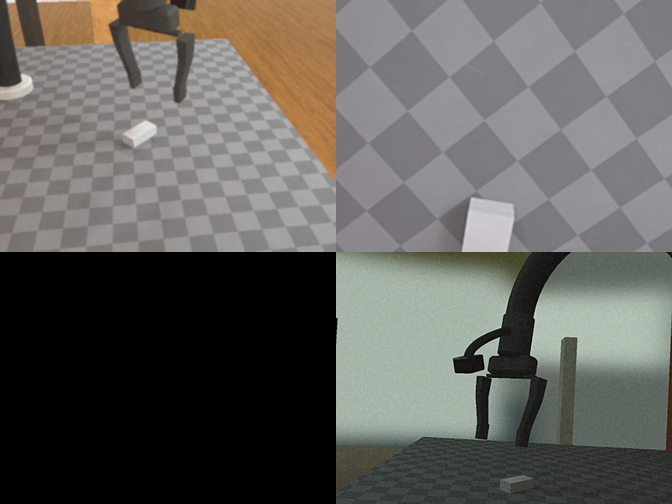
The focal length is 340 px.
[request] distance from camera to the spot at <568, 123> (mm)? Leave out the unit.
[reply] 199
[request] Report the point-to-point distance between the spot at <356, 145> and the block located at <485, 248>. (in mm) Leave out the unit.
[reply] 98
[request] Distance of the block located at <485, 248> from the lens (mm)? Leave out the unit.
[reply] 199
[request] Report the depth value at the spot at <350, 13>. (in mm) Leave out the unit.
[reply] 184
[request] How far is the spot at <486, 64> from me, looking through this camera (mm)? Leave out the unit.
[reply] 191
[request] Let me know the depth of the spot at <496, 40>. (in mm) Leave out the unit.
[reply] 188
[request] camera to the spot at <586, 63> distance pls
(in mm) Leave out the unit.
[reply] 191
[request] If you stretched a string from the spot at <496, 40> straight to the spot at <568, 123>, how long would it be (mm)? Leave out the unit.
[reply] 63
